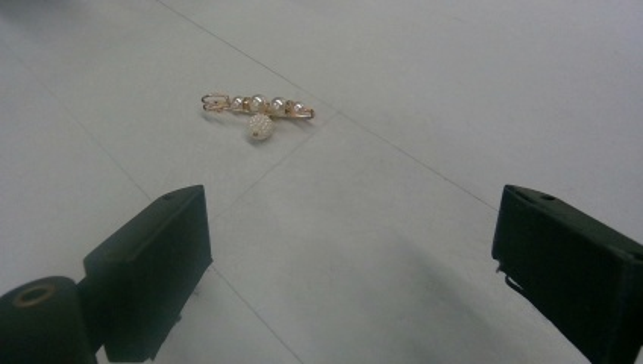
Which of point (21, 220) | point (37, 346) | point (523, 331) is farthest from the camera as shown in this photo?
point (21, 220)

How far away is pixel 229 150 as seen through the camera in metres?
0.157

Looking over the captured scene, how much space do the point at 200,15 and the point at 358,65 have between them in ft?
0.377

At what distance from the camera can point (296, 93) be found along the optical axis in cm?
17.6

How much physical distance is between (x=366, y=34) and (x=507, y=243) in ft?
0.518

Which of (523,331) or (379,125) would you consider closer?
(523,331)

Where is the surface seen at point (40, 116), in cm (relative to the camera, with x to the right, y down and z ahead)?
(-14.9, -3.5, 17.4)

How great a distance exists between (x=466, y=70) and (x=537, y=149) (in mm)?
59

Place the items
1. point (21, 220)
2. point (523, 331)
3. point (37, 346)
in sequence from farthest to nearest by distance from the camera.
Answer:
point (21, 220)
point (523, 331)
point (37, 346)

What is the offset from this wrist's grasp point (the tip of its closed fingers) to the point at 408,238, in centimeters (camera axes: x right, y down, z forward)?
(2.6, 1.6, 1.9)

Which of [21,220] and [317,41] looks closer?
[21,220]

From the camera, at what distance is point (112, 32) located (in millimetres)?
212

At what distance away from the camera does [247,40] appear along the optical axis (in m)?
0.201

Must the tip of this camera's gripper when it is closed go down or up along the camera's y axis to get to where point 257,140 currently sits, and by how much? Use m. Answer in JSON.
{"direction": "up", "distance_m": 0.026}

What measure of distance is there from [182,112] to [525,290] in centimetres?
16.4

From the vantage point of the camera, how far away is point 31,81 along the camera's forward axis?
0.620ft

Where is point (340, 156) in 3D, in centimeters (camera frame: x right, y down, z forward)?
(0.9, -1.1, 15.3)

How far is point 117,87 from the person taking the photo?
0.602ft

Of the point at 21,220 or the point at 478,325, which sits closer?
the point at 478,325

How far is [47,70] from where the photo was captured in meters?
0.194

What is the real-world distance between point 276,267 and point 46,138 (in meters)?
0.139

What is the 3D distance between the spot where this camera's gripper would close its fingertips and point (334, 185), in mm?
33

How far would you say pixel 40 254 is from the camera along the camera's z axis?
13.3 cm

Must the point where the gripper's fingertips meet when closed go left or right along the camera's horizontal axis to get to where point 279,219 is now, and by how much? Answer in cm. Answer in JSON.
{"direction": "left", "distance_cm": 2.6}

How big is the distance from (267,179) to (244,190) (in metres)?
0.011

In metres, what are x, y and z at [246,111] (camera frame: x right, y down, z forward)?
(-0.037, -0.035, 0.165)

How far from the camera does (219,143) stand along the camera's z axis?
0.160 metres
